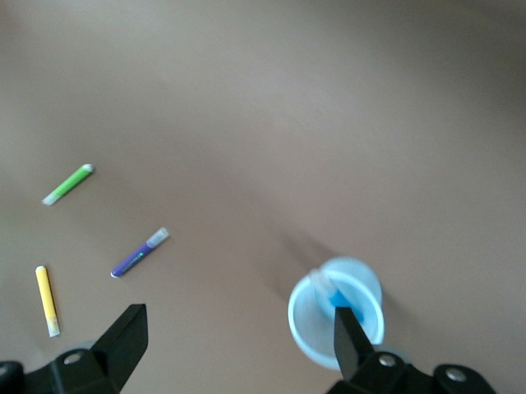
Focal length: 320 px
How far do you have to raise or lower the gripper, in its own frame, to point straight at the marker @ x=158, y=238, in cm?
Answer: down by 3.9
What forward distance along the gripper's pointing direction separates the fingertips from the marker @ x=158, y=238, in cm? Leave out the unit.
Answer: 32.3
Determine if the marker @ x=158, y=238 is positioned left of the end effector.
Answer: yes
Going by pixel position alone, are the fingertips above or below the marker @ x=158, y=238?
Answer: below
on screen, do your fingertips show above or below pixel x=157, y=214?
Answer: below
